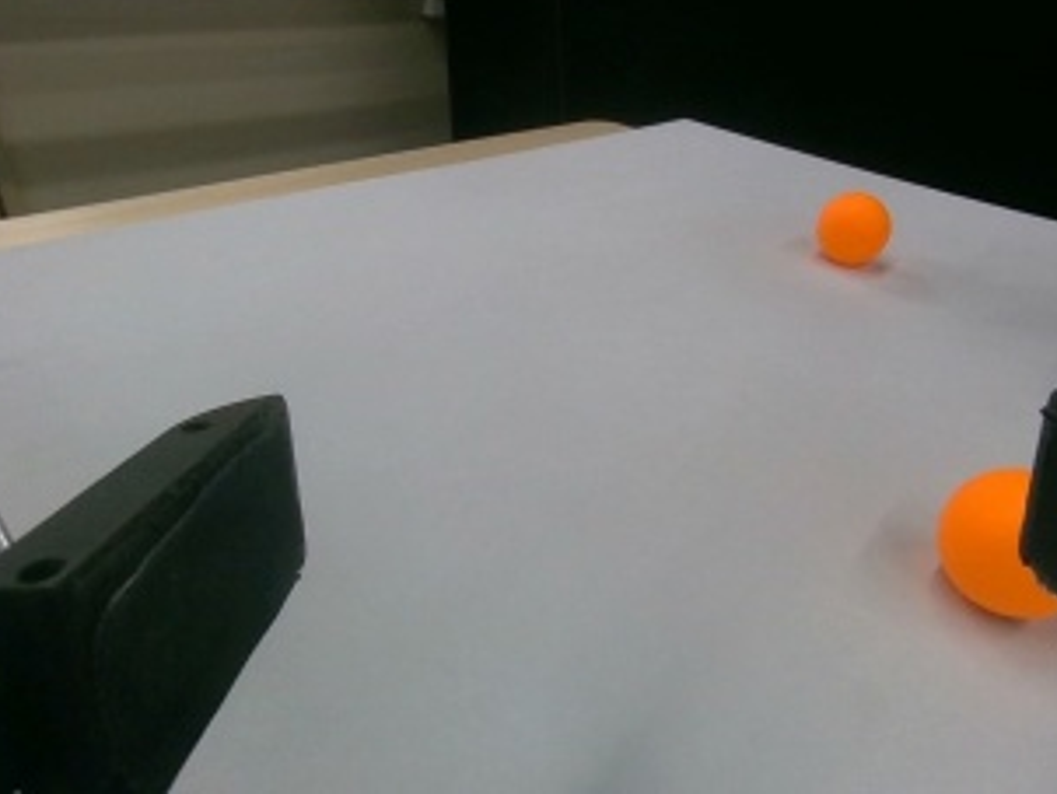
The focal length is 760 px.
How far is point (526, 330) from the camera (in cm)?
33.2
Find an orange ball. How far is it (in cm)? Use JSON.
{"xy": [988, 575], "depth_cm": 19.9}
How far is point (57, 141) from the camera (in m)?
1.297
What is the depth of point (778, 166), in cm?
58.9
